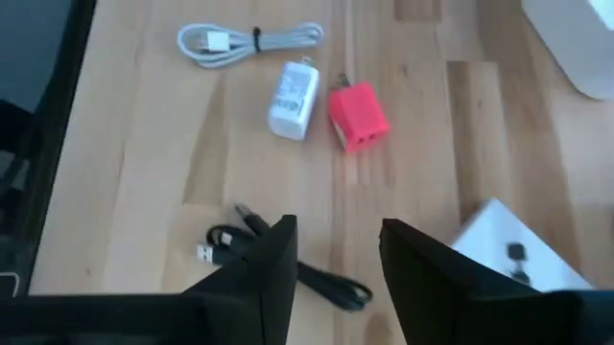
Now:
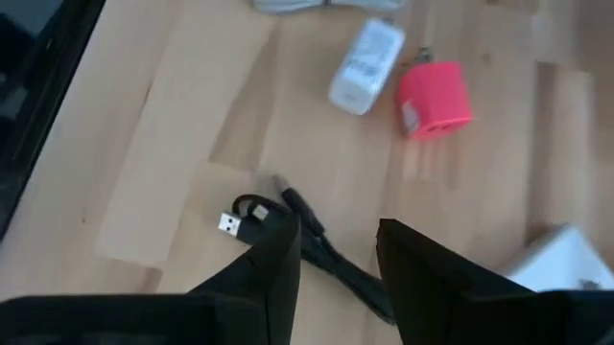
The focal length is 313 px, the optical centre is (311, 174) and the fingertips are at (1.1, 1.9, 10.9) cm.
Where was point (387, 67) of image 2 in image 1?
[308, 99]
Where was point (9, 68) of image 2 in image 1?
[14, 148]
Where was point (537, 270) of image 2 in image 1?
[472, 240]
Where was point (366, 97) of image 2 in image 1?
[296, 127]
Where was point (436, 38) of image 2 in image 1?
[355, 61]
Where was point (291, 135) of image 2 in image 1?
[246, 169]
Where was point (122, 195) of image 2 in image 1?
[116, 245]
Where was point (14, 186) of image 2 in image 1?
[28, 256]
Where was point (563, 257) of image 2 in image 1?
[491, 226]
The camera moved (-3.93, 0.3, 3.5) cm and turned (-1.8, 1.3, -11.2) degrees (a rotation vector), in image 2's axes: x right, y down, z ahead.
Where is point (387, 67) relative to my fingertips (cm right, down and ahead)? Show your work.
In image 1: (308, 99)
Lens distortion: small
With the camera's turn undone = (308, 99) rotated by (1.8, -1.3, 11.2) degrees = (317, 89)
Shift in x = 317 - 387 = -70 px
Pixels from centre = 317 - 311 = 6 px
Depth = (focal length * move right - pixels from centre * move ahead) / shift = (313 * (-3.93) - 6 * 3.5) / (-70) = (-1230.09 - 21) / (-70) = -1251.09 / (-70) = 17.9 cm
Right of the camera = (x - centre x) * depth / focal length = (387 - 311) * 17.9 / 313 = 4.3 cm
Down from the camera = (y - centre y) * depth / focal length = (67 - 174) * 17.9 / 313 = -6.1 cm
Offset = (right, down, depth) - fingertips = (4.3, -6.1, 17.9) - (1.1, 1.9, 10.9) = (3.2, -8.0, 7.0) cm
Between the fingers? no
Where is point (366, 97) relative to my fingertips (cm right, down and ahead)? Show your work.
In image 1: (296, 127)
Lens distortion: small
With the camera's turn undone = (296, 127) rotated by (1.8, -1.3, 11.2) degrees = (299, 114)
Shift in x = 299 - 366 = -67 px
Pixels from centre = 299 - 311 = -12 px
Depth = (focal length * move right - pixels from centre * move ahead) / shift = (313 * (-3.93) - (-12) * 3.5) / (-67) = (-1230.09 - (-42)) / (-67) = -1188.09 / (-67) = 17.7 cm
Right of the camera = (x - centre x) * depth / focal length = (366 - 311) * 17.7 / 313 = 3.1 cm
Down from the camera = (y - centre y) * depth / focal length = (97 - 174) * 17.7 / 313 = -4.4 cm
Offset = (right, down, depth) - fingertips = (3.1, -4.4, 17.7) - (1.1, 1.9, 10.9) = (2.0, -6.3, 6.8) cm
Between the fingers? no
